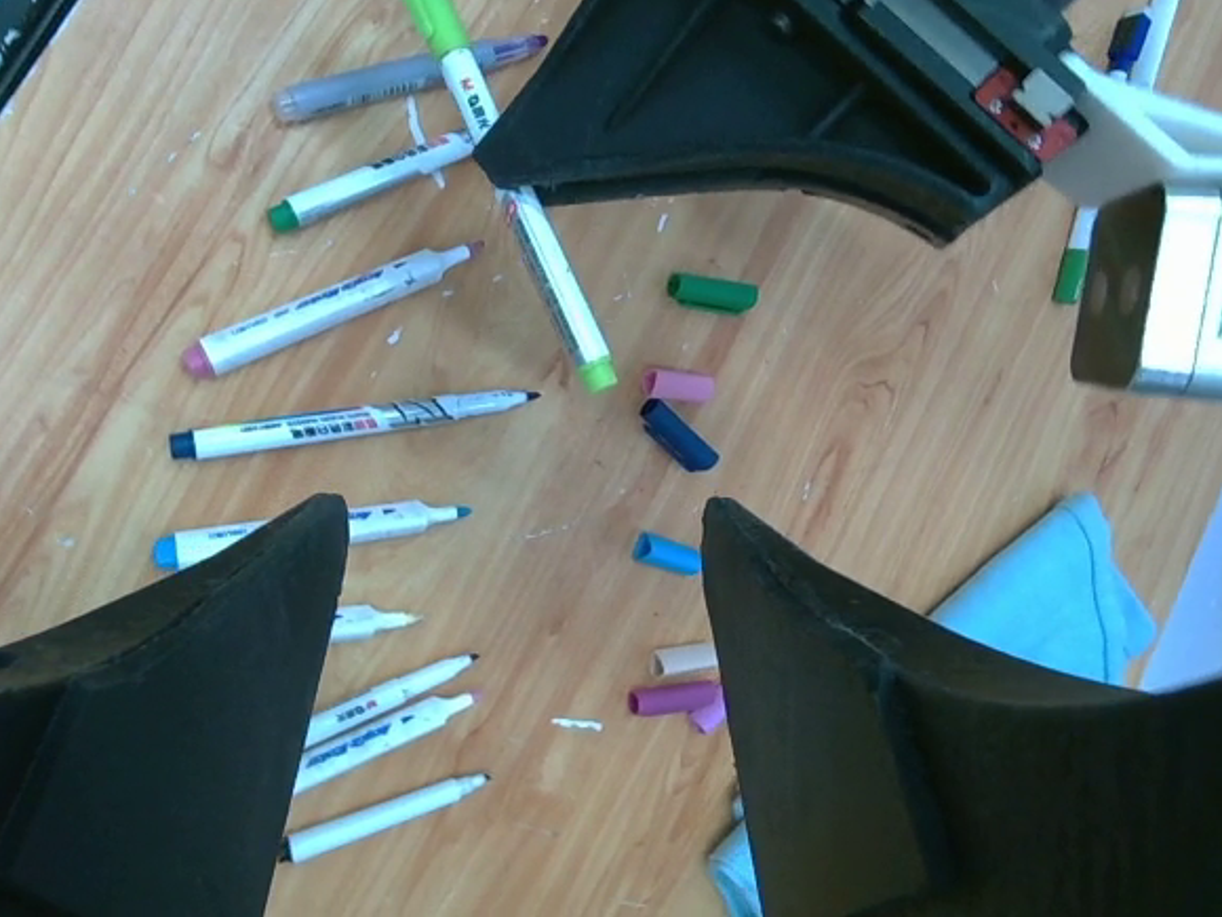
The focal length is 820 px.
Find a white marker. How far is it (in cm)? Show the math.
Location: (260, 336)
Edge pixels: (186, 366), (481, 241)
Span in the image = √((481 - 186)² + (366 - 241)²) = 320 px
Actual span ≈ 11.3 cm
Depth = focal length · actual span / span in the image = 820 · 11.3 / 320 = 29.0 cm
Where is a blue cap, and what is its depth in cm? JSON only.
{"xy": [692, 452], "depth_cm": 35.7}
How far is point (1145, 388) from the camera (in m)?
0.167
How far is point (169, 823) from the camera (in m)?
0.082
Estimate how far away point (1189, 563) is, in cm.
57.1
